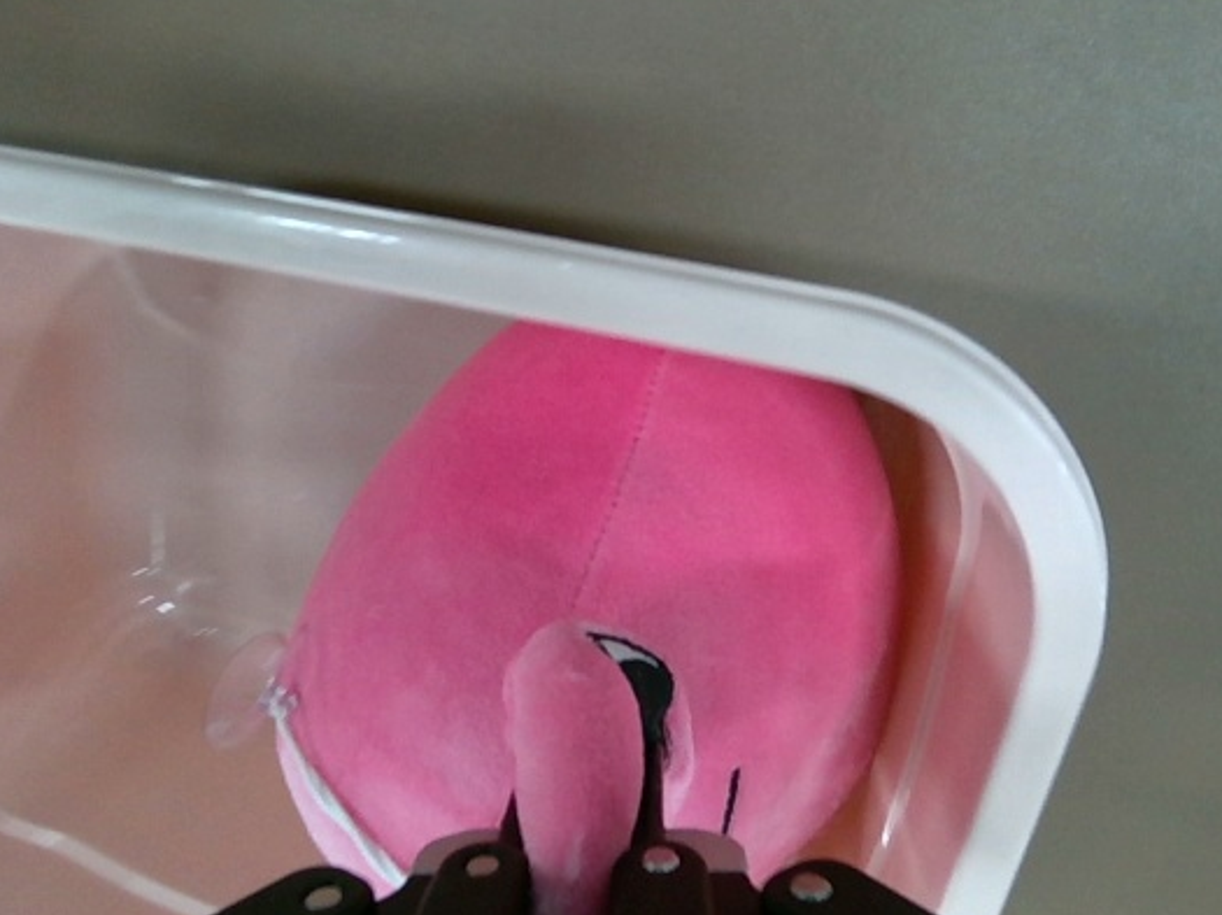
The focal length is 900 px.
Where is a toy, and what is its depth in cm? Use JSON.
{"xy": [624, 527], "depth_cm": 18.5}
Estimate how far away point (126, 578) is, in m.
0.347
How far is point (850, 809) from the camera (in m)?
0.228
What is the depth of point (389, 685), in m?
0.174
